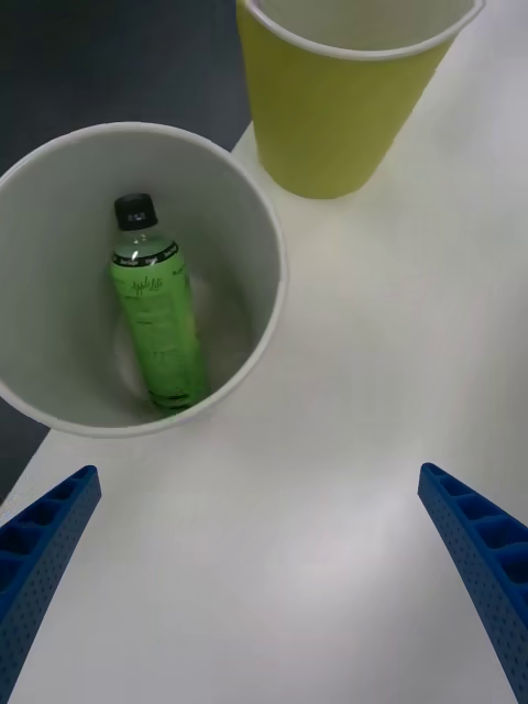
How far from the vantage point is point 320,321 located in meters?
0.497

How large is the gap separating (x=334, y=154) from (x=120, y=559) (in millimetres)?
470

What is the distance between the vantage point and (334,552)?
0.446m

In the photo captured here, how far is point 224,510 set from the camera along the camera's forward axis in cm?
45.4

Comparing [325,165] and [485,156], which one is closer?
[325,165]

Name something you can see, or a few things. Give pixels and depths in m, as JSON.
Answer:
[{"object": "plastic bottle", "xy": [157, 325], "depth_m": 0.369}]

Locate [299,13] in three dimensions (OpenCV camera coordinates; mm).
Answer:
(39, -358, 450)

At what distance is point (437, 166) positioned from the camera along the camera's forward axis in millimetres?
541

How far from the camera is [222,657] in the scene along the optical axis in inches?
16.76

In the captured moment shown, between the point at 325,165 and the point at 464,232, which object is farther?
the point at 464,232

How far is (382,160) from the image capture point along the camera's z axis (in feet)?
1.777

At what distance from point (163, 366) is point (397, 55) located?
11.93 inches

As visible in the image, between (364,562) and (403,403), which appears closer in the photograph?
(364,562)

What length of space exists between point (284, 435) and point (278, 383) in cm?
5.7

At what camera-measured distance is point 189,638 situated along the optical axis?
1.407 feet

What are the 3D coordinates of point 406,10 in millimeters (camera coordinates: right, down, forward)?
(130, -312, 388)

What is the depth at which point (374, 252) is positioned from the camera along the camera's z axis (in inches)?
20.29

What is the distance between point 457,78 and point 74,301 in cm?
56.4
